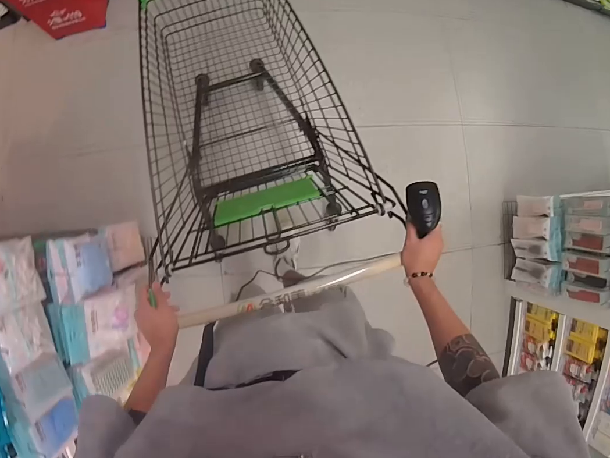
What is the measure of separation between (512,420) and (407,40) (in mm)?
1918

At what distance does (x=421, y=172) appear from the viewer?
5.756ft

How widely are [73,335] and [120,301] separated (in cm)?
19.2

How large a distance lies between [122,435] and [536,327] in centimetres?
182.8

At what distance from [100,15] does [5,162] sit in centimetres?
97.1

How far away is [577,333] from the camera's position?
1.211 metres

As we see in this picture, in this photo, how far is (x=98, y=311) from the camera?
2.512ft

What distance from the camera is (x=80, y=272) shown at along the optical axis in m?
0.733

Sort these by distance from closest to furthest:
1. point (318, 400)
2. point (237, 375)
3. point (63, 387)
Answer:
point (318, 400), point (237, 375), point (63, 387)

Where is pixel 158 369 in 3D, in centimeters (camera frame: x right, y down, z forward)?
(-23.6, 23.9, 53.1)

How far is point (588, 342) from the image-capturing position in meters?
1.133

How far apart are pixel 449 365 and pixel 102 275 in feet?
2.707

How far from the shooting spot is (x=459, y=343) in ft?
1.582

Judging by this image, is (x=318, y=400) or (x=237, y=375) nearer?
(x=318, y=400)

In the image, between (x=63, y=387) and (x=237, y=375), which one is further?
(x=63, y=387)

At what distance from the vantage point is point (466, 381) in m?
0.435

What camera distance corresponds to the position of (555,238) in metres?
1.245

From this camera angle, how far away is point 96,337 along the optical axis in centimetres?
74.8

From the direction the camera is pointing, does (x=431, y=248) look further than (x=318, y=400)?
Yes

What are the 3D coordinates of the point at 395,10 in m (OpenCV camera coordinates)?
(0.539, -1.196, 1.701)

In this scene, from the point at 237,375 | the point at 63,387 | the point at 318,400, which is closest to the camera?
the point at 318,400

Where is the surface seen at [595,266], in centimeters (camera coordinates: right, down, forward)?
(107.2, 15.9, 99.1)

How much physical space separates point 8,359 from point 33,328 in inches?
3.88
